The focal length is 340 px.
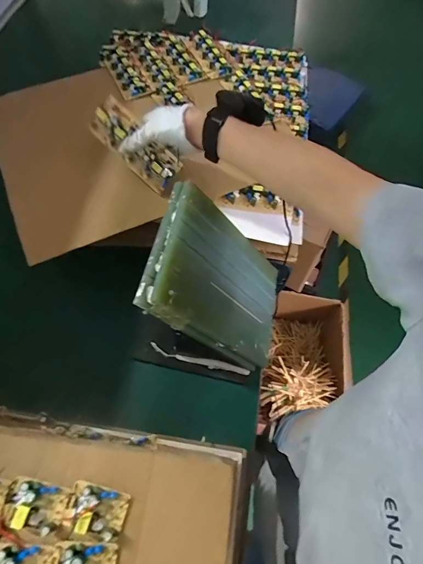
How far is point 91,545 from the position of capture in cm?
28.3

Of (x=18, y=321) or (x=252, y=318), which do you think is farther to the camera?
(x=18, y=321)

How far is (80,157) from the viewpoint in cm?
56.6

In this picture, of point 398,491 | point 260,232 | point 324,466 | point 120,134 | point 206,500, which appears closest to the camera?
point 398,491

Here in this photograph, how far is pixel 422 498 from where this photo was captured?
191mm

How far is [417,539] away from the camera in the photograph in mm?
190

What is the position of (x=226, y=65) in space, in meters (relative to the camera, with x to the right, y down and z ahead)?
(0.029, -0.420, 0.657)

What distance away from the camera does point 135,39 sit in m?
0.728

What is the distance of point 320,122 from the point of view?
6.800ft

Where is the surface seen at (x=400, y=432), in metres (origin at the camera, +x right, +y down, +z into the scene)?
(0.116, 0.093, 0.209)

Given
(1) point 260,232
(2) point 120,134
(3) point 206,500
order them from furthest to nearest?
(1) point 260,232 → (2) point 120,134 → (3) point 206,500

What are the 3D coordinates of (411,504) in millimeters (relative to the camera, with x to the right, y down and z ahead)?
(116, 129, 196)

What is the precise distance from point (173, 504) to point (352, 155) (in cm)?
233.5

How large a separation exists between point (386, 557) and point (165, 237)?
0.342 metres

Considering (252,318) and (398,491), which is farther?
(252,318)

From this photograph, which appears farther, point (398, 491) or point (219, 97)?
point (219, 97)

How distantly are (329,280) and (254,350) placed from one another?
734 millimetres

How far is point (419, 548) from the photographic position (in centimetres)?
18.8

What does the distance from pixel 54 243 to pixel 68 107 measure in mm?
292

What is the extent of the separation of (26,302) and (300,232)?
0.672 m

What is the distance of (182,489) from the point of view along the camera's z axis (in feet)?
1.330

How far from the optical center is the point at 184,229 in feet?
1.390

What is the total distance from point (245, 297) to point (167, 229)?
0.169 m
